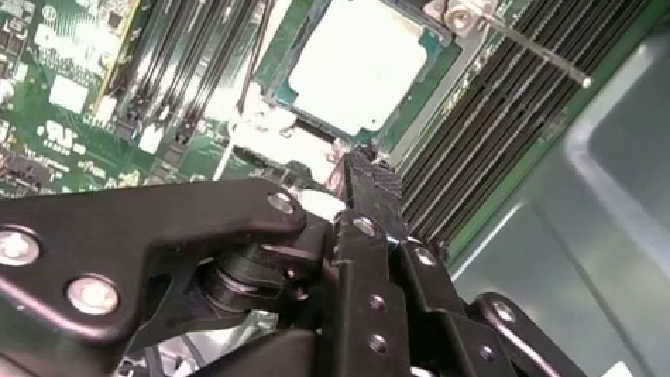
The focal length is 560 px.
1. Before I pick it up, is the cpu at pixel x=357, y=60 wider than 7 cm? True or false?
false
